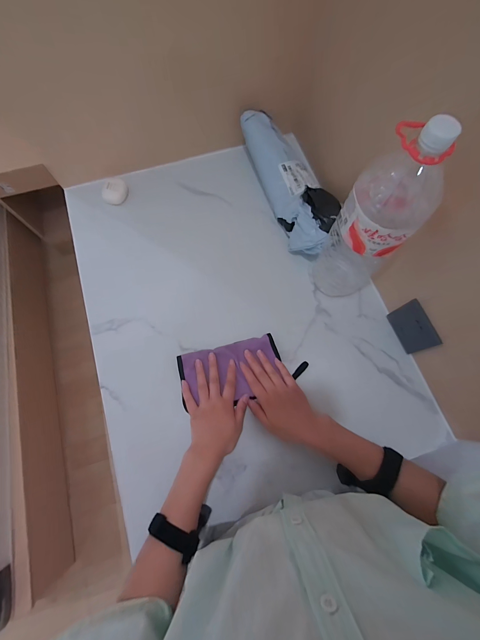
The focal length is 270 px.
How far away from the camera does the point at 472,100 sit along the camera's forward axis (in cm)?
30.9

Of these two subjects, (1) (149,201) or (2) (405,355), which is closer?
(2) (405,355)

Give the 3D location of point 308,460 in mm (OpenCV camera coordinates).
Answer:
(120, 245, 467)

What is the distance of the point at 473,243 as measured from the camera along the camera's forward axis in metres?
0.34

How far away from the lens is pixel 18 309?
1.21m

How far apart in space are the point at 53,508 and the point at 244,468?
1058 millimetres

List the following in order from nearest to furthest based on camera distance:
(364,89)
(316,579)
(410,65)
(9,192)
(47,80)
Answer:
1. (316,579)
2. (410,65)
3. (364,89)
4. (47,80)
5. (9,192)

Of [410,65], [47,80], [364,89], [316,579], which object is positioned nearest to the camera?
[316,579]

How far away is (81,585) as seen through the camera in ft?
3.48

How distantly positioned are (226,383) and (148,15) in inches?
25.73

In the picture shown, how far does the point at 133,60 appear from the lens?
0.49m

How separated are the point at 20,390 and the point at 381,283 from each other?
1.32 metres

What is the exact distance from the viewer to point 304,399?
46.7 cm

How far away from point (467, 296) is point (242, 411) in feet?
1.26

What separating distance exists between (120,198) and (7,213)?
107.3 cm

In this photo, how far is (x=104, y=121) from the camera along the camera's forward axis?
535 mm

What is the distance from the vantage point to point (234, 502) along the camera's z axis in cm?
44.7

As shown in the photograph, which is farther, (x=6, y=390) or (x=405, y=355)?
(x=6, y=390)

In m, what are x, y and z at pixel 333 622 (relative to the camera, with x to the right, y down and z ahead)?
(0.071, 0.228, 0.202)

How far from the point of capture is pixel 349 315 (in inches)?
21.60

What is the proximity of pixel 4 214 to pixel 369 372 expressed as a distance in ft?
5.36

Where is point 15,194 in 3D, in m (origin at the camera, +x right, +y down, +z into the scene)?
(-1.021, -0.571, 1.215)

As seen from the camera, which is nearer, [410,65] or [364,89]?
[410,65]
